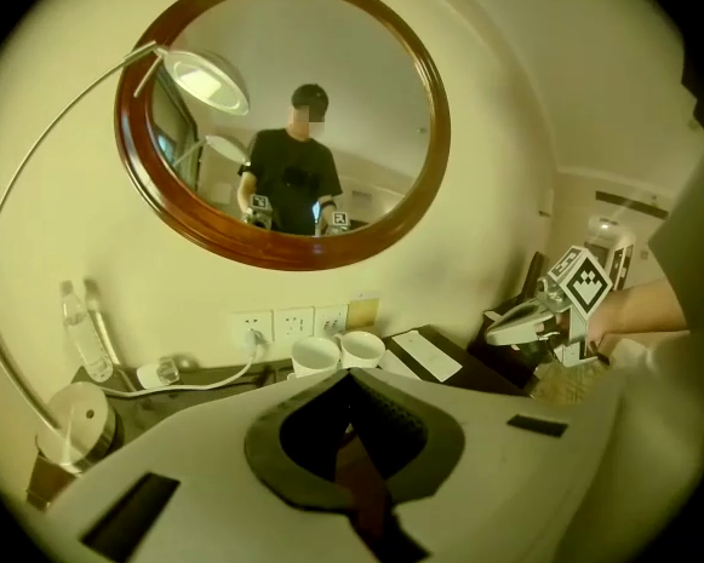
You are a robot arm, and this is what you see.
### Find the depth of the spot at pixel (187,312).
28.7 cm

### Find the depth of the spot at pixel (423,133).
41.0 cm

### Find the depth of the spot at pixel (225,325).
33.5 cm

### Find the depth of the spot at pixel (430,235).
55.0 cm

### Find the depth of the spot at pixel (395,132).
36.9 cm

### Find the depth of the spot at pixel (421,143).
41.7 cm

